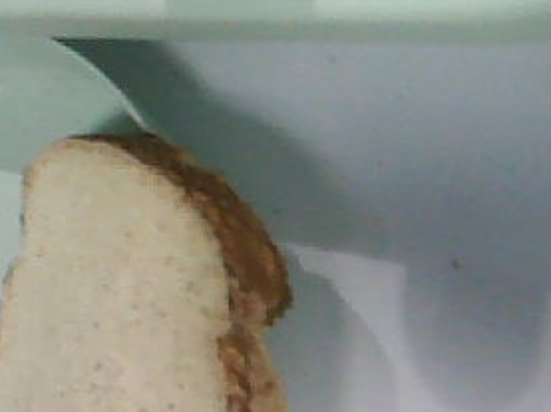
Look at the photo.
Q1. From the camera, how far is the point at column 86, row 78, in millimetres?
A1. Roughly 240 millimetres

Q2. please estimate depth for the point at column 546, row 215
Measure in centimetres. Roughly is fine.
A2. Roughly 18 centimetres

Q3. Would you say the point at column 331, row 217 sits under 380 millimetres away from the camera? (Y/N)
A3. Y

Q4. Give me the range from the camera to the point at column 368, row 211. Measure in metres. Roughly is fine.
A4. Roughly 0.20 metres

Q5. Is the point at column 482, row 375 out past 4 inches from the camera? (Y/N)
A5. Y

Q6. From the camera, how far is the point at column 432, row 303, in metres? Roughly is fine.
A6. Roughly 0.19 metres

